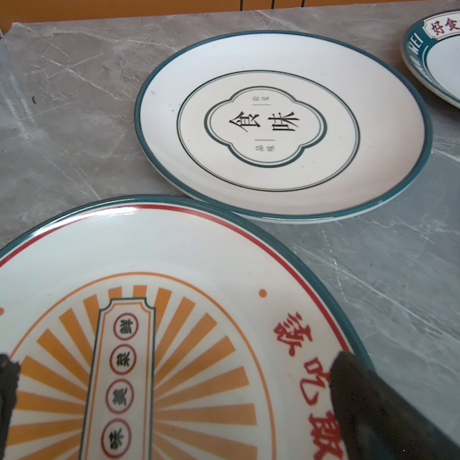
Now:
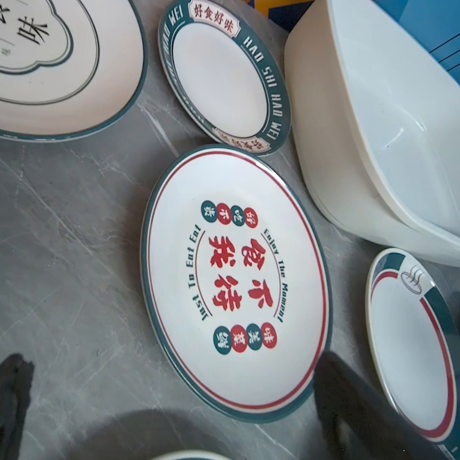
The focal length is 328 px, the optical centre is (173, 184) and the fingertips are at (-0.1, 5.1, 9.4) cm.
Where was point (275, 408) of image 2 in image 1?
out of view
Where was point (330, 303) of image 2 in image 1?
out of view
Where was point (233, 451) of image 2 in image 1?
out of view
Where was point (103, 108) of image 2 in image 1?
[398, 160]
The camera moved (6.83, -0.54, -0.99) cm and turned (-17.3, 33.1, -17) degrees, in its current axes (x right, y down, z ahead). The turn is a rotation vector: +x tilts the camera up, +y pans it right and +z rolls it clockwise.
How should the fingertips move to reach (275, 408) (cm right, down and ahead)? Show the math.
In image 1: out of view, so can't triangulate
Depth ≈ 23.7 cm
Right of the camera ≈ 7.4 cm
Down from the camera ≈ 15.1 cm
Offset = (right, down, depth) − fingertips = (7.4, 15.1, 23.7) − (-0.1, 5.1, 9.4) = (7.5, 10.0, 14.3) cm
Would the fingertips close on that exact spot? no
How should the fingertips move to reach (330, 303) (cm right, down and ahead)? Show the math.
In image 1: out of view, so can't triangulate
Depth ≈ 30.8 cm
Right of the camera ≈ 14.8 cm
Down from the camera ≈ 10.4 cm
Offset = (right, down, depth) − fingertips = (14.8, 10.4, 30.8) − (-0.1, 5.1, 9.4) = (14.9, 5.3, 21.4) cm
Would the fingertips close on that exact spot? no
